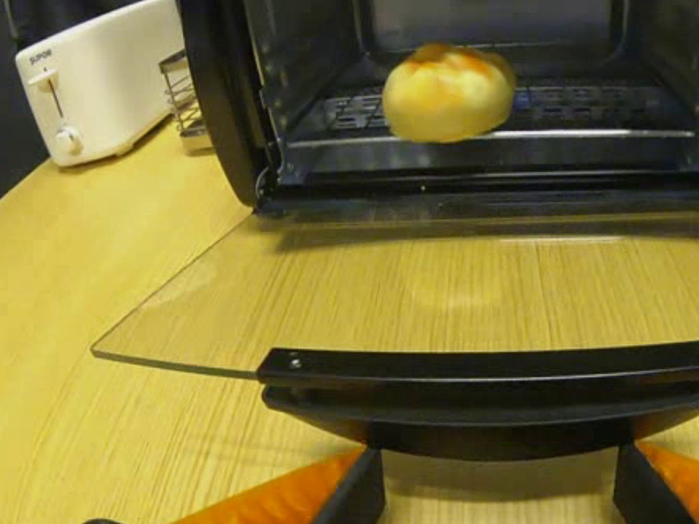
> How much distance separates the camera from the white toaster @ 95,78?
0.394 m
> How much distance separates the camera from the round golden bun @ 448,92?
0.214 m
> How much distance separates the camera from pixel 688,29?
0.191 m
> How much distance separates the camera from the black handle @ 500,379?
0.105 m
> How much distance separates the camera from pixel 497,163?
0.242 m
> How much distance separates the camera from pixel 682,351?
0.098 m
